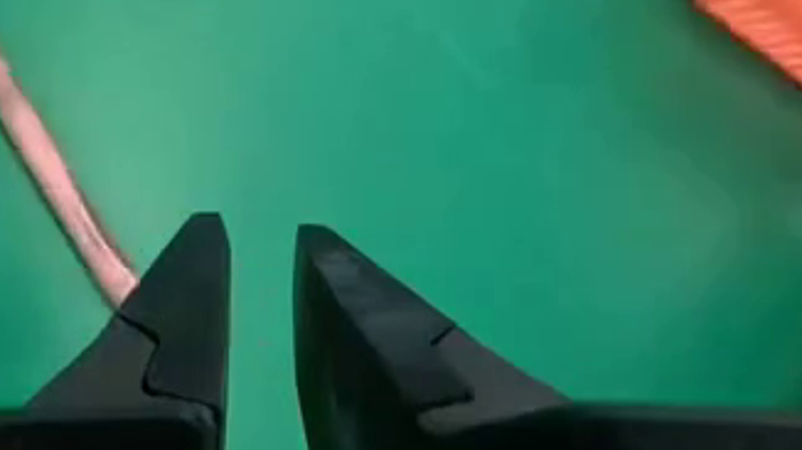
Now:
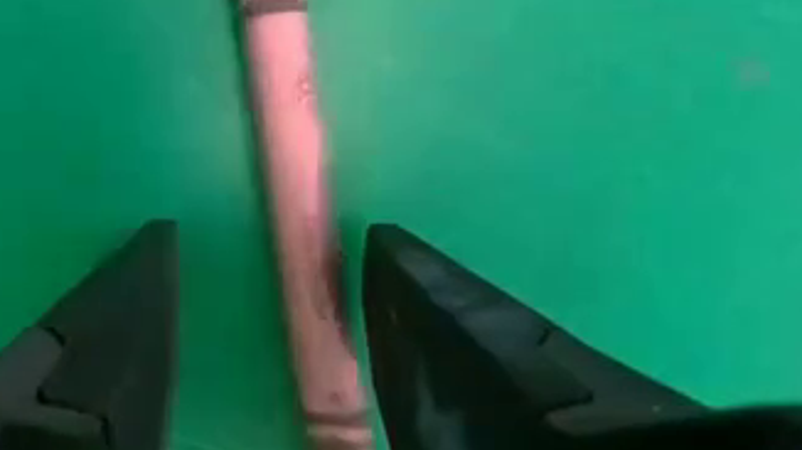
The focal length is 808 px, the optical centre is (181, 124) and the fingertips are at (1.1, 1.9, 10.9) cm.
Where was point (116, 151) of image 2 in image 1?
out of view
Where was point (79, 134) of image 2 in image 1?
out of view
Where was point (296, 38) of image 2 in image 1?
[29, 115]
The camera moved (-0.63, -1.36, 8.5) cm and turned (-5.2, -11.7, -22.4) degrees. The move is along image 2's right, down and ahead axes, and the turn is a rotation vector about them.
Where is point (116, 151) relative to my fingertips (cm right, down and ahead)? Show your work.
In image 1: out of view, so can't triangulate
Depth ≈ 10.9 cm
Right of the camera = (x - centre x) · depth / focal length = (116 - 181) · 10.9 / 808 = -0.9 cm
Down from the camera = (y - centre y) · depth / focal length = (151 - 124) · 10.9 / 808 = 0.4 cm
Offset = (right, down, depth) - fingertips = (-0.9, 0.4, 10.9) - (1.1, 1.9, 10.9) = (-2.0, -1.5, 0.0) cm
Would closing now pinch that exact spot? maybe
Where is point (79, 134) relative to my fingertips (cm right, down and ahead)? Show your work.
In image 1: out of view, so can't triangulate
Depth ≈ 10.8 cm
Right of the camera = (x - centre x) · depth / focal length = (79 - 181) · 10.8 / 808 = -1.4 cm
Down from the camera = (y - centre y) · depth / focal length = (134 - 124) · 10.8 / 808 = 0.1 cm
Offset = (right, down, depth) - fingertips = (-1.4, 0.1, 10.8) - (1.1, 1.9, 10.9) = (-2.5, -1.8, -0.1) cm
Would closing now pinch that exact spot? maybe
